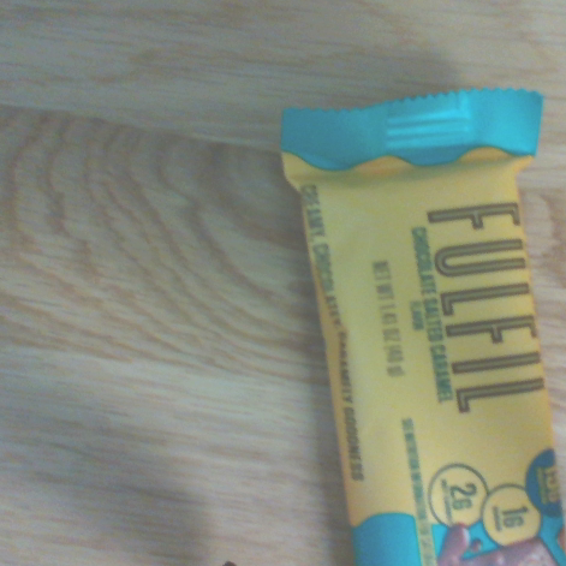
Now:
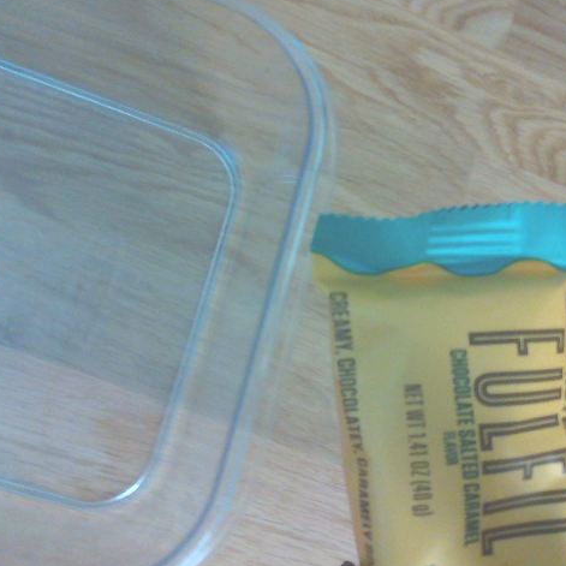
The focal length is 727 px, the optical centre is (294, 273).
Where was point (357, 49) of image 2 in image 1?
out of view
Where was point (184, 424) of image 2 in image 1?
out of view
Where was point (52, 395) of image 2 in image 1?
out of view
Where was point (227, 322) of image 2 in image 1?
out of view
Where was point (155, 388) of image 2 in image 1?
out of view
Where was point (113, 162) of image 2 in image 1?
out of view
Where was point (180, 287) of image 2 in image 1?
out of view
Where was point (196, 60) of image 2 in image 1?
out of view
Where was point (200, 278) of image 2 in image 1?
out of view
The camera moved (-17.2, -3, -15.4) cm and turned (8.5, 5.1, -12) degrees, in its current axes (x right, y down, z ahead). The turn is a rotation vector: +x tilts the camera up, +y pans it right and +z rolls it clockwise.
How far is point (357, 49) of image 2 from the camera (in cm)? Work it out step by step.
In image 1: out of view, so can't triangulate
Depth: about 32.1 cm
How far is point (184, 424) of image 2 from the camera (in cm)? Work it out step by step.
In image 1: out of view, so can't triangulate
Depth: about 27.4 cm
